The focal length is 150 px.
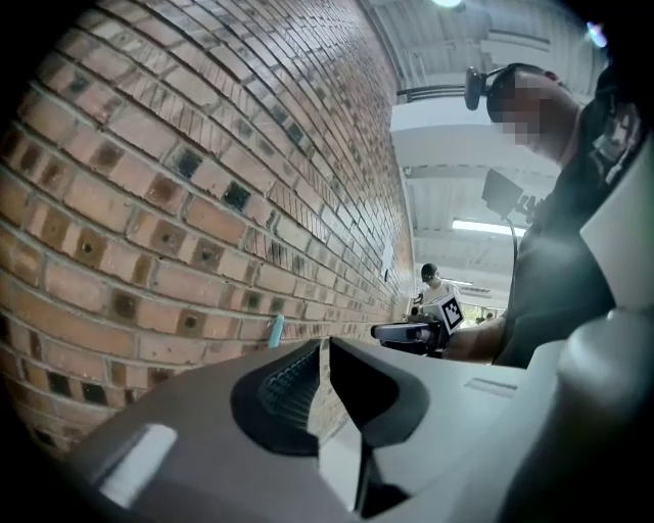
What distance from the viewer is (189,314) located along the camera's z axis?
202mm

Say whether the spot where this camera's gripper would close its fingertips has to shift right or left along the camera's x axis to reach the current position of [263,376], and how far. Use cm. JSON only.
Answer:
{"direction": "left", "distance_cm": 3.5}

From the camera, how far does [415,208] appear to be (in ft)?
7.839

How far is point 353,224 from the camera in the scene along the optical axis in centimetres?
64.1

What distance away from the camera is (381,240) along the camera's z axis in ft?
3.308

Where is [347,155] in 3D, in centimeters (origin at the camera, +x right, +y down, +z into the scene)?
(8.8, -42.6, 54.8)

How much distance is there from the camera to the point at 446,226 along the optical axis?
2453 millimetres

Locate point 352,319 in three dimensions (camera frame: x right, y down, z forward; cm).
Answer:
(13.2, 29.8, 75.2)

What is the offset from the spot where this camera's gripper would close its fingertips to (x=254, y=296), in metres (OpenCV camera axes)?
(-0.161, 0.024, 0.200)

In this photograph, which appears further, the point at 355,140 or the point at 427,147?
the point at 427,147

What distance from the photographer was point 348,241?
62.6cm

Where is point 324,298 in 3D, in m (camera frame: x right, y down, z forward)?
(-0.006, 0.132, 0.527)

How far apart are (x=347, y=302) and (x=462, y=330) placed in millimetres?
487

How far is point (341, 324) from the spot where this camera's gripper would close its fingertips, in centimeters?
60.6

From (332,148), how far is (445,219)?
2.810m

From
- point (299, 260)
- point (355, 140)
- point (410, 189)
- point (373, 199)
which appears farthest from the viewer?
point (410, 189)

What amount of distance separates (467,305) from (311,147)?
18.840 ft

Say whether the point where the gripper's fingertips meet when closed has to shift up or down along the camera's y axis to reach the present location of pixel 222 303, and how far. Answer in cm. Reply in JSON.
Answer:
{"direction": "down", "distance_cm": 2.8}

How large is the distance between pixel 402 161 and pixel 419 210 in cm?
144.9

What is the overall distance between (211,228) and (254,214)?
3.63 inches

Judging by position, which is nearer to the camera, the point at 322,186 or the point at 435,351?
the point at 435,351

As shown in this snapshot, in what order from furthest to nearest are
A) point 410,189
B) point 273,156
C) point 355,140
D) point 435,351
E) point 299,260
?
point 410,189
point 355,140
point 299,260
point 273,156
point 435,351

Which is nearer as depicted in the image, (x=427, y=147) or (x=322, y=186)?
(x=322, y=186)

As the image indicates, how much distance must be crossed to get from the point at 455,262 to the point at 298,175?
4.702 m

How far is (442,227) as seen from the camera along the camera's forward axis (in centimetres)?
252.4

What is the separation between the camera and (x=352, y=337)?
78.8cm

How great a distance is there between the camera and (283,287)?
1.230 ft
